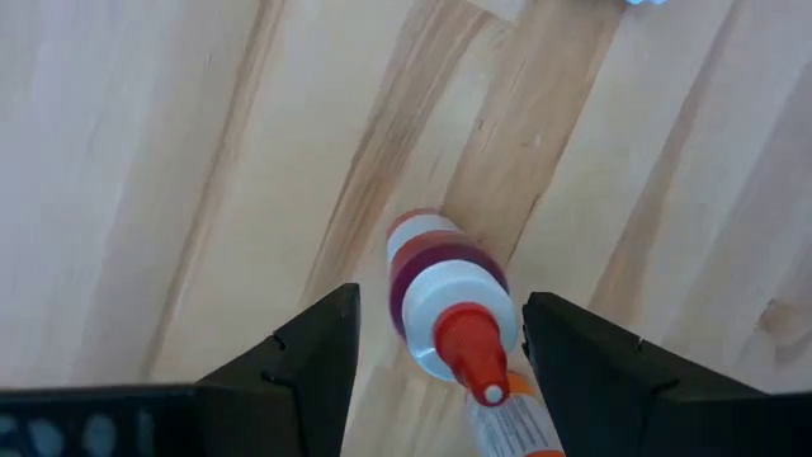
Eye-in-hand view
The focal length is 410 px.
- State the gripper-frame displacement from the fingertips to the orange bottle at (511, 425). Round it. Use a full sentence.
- Along the gripper's own axes, the orange bottle at (511, 425) is offset from the fingertips by 1 inch right, 3 inches down and 1 inch forward.
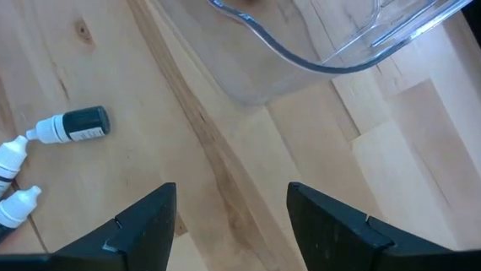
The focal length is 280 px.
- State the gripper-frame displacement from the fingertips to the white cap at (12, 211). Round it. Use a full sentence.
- Along the gripper's own axes, the white cap at (12, 211) is offset from the fingertips by 5 inches left, 1 inch down and 2 inches forward.
